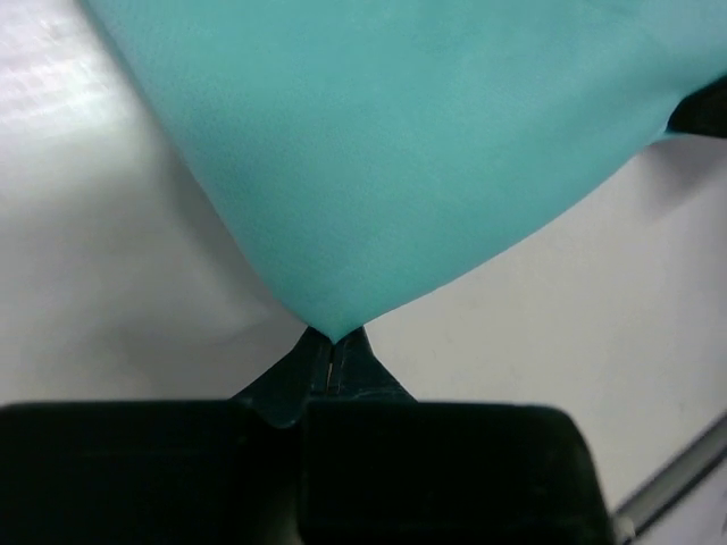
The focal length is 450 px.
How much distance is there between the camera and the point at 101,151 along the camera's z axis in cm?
12.1

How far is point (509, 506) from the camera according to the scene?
0.030 meters

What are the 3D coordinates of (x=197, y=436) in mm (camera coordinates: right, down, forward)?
(-12, 12, 33)

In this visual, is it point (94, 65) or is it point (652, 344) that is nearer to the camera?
point (94, 65)

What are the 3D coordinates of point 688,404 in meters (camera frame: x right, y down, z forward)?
(0.240, 0.092, 0.316)

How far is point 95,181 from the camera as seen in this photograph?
0.122 metres

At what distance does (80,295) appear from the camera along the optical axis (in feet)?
0.419

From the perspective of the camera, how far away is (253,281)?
0.492ft

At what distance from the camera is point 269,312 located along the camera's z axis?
0.509 feet

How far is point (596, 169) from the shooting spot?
7.03 inches

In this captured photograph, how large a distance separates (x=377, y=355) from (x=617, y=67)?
142 mm

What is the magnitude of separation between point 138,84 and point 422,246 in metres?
0.098

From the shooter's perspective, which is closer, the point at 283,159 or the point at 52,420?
the point at 52,420

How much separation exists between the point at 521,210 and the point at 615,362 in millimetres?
150

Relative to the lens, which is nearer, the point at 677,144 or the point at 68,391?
the point at 68,391

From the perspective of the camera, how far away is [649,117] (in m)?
0.184

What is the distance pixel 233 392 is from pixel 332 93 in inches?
4.14

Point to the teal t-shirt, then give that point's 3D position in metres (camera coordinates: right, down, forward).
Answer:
[386,148], at (0.010, -0.042, 0.145)
